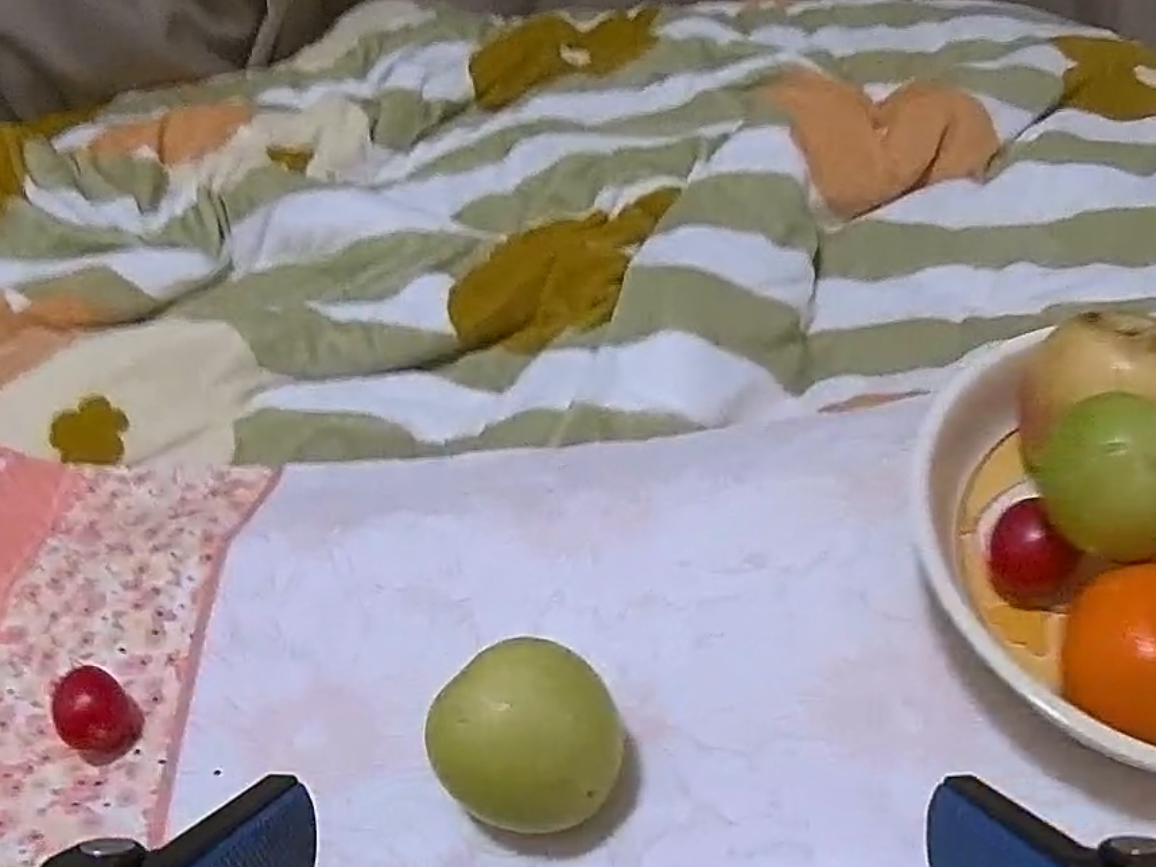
Prompt: If the green apple drifted to the left in the image, would it gain clearance from the red fruit near <92, 708>?
Response: no

Prompt: Would a person facing the camera need to reach to their right to get the cream bowl near <949, 564>?
Response: no

Prompt: Suppose the image is cut in two down the middle and only the right piece is saved. Is the part of the cream bowl near <949, 564> in the saved piece?
Response: yes

Prompt: Horizontally in the camera view, the space between the red fruit near <92, 708> and the green apple lies on which side of the red fruit near <92, 708>, left or right?
Response: right

